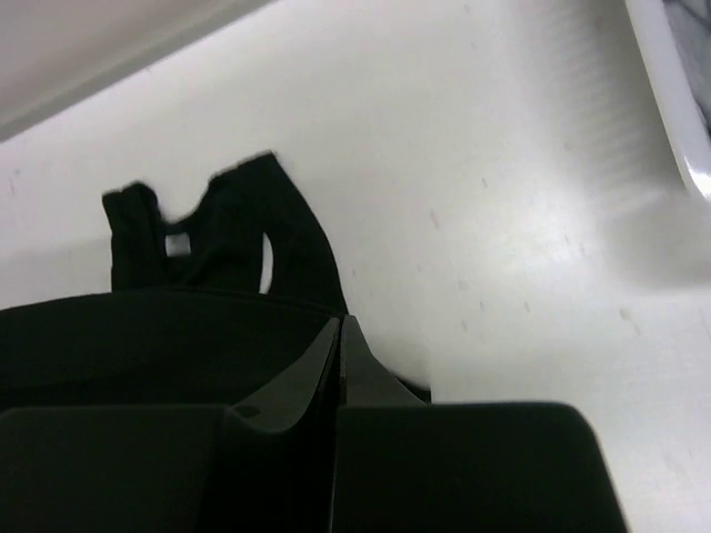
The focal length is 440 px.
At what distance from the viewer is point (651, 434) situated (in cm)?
27.6

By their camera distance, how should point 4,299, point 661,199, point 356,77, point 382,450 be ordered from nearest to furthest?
1. point 382,450
2. point 661,199
3. point 356,77
4. point 4,299

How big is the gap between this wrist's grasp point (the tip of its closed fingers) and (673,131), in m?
0.18

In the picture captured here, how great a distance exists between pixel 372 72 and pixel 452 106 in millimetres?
76

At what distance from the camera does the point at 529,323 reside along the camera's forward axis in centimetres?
30.6

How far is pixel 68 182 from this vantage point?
0.48 metres

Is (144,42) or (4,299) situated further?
(4,299)

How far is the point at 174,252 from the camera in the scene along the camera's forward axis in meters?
0.42

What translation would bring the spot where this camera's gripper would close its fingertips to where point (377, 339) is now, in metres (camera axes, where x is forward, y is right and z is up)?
(0.194, 0.020, -0.035)

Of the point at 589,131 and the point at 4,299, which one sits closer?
the point at 589,131

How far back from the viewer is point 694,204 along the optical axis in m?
0.28

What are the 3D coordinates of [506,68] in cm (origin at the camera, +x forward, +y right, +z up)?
(32.6, 11.2, 15.2)

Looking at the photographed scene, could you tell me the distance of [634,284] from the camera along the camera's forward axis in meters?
0.29

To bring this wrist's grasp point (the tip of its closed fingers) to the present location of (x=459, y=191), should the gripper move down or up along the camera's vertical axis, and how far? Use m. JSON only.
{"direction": "up", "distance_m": 0.079}

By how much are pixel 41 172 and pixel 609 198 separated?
57.3cm

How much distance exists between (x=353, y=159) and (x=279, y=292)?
5.06 inches

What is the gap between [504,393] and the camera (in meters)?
0.31

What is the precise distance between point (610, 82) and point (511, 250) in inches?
5.28

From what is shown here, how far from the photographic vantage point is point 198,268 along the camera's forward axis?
1.313 feet

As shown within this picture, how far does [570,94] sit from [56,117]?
1.749 ft

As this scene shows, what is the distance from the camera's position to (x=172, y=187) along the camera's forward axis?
42.6cm

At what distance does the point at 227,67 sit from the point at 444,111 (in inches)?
8.66

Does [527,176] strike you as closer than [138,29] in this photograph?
Yes

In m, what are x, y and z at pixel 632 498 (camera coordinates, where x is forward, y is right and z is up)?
(0.277, 0.177, -0.146)

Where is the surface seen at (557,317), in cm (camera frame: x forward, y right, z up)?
(30.1, 13.8, -3.2)

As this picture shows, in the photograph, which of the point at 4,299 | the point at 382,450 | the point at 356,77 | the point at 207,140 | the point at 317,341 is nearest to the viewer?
the point at 382,450

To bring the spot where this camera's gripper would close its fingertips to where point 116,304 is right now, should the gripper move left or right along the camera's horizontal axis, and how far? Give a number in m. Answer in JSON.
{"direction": "left", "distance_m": 0.121}
